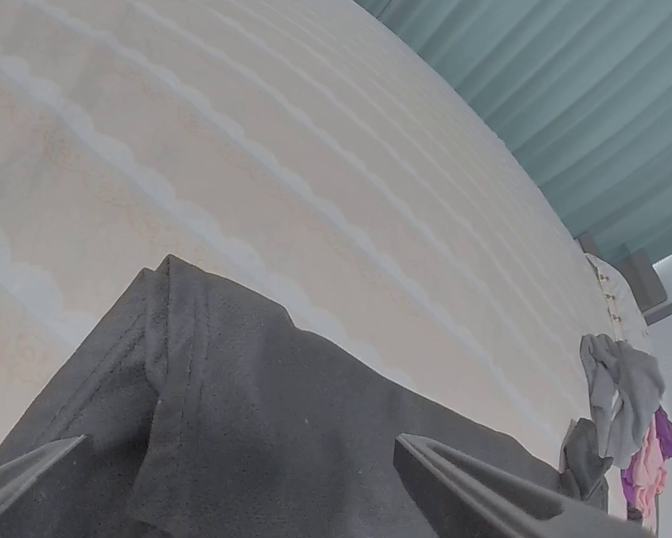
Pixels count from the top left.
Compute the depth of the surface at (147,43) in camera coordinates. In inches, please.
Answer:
7.5
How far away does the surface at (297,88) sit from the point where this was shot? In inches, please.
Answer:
11.3
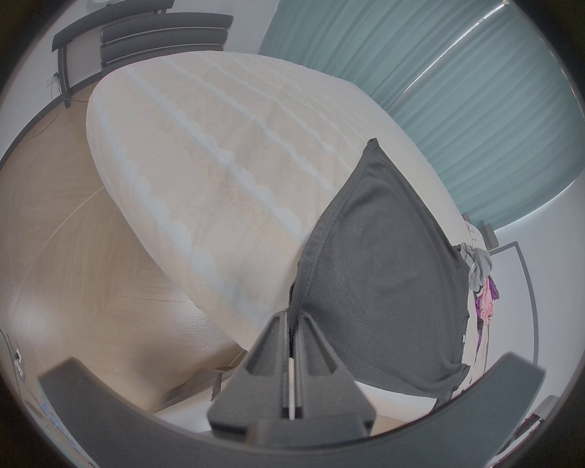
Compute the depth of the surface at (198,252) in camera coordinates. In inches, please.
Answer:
4.1
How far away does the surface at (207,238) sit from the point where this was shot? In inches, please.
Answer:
4.3
